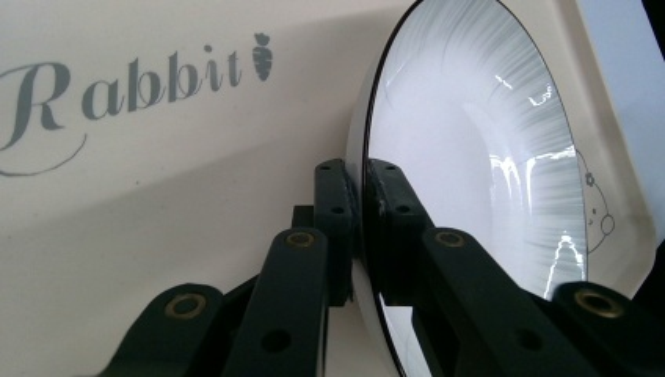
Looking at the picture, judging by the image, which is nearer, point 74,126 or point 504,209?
point 74,126

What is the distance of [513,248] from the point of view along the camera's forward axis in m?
0.19

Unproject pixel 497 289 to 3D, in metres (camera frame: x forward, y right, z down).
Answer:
(0.061, 0.030, 0.018)

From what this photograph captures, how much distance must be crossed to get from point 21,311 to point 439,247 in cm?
11.4

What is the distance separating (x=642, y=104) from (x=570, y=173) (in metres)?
0.21

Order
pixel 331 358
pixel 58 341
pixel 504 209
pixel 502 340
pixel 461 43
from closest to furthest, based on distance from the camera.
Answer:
pixel 502 340 < pixel 58 341 < pixel 331 358 < pixel 461 43 < pixel 504 209

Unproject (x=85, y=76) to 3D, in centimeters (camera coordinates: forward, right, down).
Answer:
(10.8, -7.9, -3.6)

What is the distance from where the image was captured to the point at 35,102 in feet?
0.33

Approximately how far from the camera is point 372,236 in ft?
0.30

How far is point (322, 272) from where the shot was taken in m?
0.07

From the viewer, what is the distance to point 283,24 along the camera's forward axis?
0.471 feet

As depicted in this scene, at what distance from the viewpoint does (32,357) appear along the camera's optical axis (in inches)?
3.69

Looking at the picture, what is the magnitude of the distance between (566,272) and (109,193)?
21.5 centimetres

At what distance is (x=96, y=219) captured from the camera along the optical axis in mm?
105

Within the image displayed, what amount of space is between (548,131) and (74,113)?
0.22 metres

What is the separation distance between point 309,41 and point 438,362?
131 millimetres

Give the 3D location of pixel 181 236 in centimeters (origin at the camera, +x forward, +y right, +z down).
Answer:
(11.6, -5.2, 1.6)

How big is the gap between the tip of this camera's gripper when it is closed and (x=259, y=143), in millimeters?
48

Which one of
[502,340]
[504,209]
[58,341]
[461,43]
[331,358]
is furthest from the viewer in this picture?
[504,209]

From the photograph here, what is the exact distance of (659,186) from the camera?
314 millimetres

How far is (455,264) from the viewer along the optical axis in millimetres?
69

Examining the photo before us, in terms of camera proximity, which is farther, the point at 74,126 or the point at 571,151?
the point at 571,151

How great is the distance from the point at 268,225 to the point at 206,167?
0.103 feet

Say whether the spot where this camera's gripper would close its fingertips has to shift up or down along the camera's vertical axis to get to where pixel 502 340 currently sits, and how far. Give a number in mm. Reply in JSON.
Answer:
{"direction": "down", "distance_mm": 21}

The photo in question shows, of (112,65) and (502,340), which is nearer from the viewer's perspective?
(502,340)

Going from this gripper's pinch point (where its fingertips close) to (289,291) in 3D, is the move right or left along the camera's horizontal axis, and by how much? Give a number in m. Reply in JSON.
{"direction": "left", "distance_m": 0.018}

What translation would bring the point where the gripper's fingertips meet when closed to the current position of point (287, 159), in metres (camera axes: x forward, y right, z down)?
(0.026, -0.028, -0.014)
